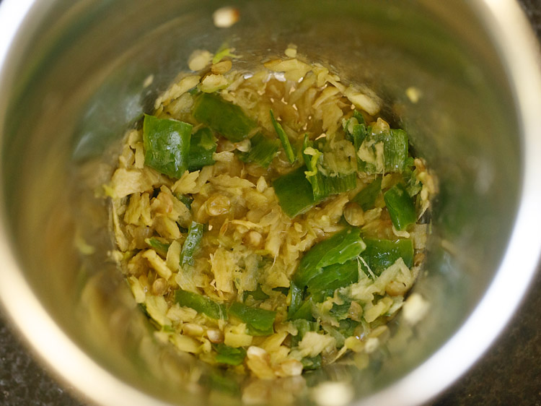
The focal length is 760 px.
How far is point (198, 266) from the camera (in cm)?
12.8
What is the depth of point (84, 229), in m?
0.11
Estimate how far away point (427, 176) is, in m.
0.12
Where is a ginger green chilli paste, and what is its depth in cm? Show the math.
Pixel: (270, 216)
Edge pixels: (160, 97), (382, 340)
Apparent span = √((382 - 160)² + (340 - 97)²) = 329 px
Actual span ≈ 5.5 cm
Distance = focal length × actual span / apparent span = 760 × 5.5 / 329 = 12.7 cm
